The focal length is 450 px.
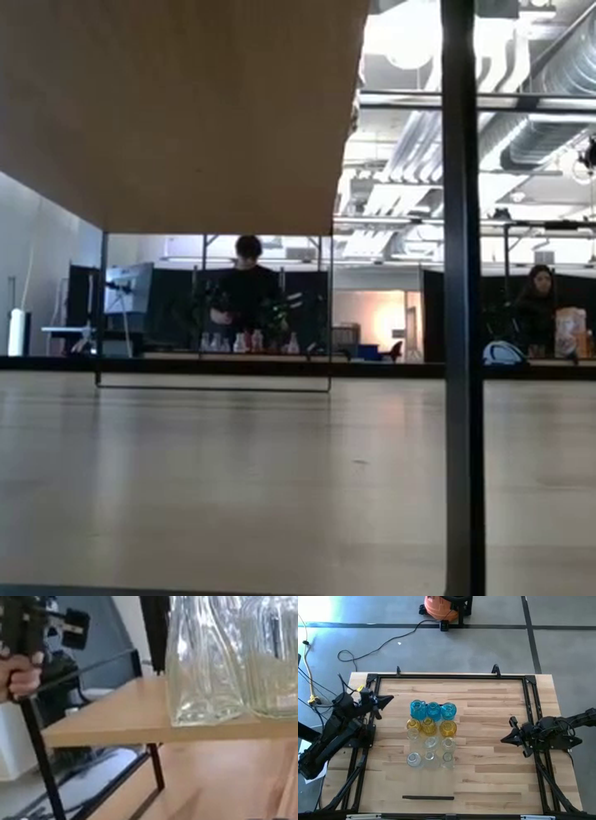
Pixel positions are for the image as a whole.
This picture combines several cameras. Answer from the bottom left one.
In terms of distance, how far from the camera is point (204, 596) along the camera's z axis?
1.071 feet

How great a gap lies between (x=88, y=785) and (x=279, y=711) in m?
0.369

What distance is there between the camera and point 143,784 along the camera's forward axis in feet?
2.001

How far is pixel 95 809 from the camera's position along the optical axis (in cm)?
57.2

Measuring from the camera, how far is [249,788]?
20.66 inches

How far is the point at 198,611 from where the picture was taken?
328mm

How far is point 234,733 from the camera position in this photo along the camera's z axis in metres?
0.319

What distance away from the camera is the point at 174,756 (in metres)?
0.680

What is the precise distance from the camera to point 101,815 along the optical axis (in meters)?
0.552

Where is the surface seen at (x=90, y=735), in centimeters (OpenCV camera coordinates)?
(-4.4, 2.2, 36.4)

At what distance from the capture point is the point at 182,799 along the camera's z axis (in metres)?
0.539

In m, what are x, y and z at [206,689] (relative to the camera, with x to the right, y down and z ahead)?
(0.042, -0.013, 0.330)

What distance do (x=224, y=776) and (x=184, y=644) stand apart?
0.283 meters

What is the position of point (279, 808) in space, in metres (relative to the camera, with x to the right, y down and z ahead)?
(0.138, 0.106, 0.460)

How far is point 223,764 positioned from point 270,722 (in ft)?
1.012
